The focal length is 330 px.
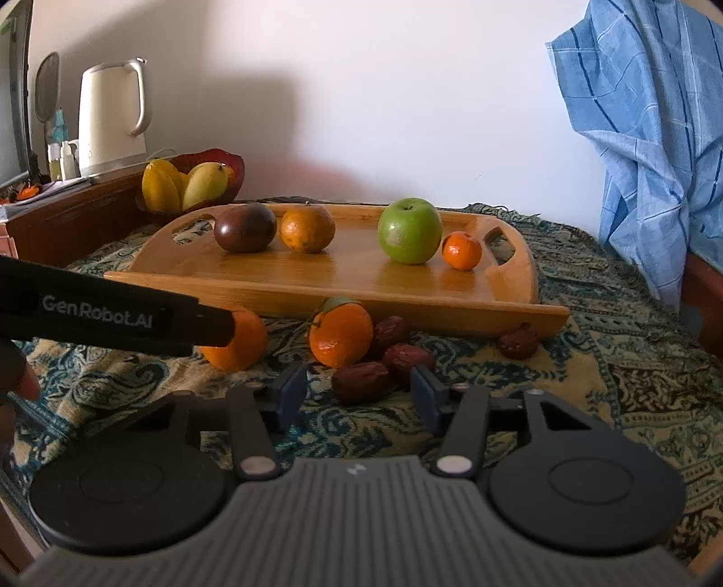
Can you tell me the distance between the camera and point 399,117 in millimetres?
640

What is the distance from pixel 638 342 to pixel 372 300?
229 millimetres

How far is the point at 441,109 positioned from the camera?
0.614m

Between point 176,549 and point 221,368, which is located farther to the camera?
point 221,368

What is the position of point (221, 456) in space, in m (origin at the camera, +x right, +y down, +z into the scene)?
(-0.057, 0.071, 0.121)

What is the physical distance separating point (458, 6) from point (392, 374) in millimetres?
736

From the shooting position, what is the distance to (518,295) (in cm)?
22.4

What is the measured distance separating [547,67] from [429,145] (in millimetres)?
329

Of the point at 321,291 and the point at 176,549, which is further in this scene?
the point at 321,291

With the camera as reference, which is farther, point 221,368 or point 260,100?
point 260,100

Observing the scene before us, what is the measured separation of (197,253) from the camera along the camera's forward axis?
338 mm

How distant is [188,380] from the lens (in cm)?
18.2

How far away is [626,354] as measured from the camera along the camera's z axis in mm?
193

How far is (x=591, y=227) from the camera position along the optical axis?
0.616 m

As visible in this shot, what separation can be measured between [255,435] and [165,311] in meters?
0.057

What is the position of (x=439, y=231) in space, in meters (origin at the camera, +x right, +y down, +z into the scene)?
(0.072, -0.049, 0.287)

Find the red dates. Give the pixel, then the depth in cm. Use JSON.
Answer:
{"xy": [362, 382], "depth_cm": 16.6}

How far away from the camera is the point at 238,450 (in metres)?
0.061
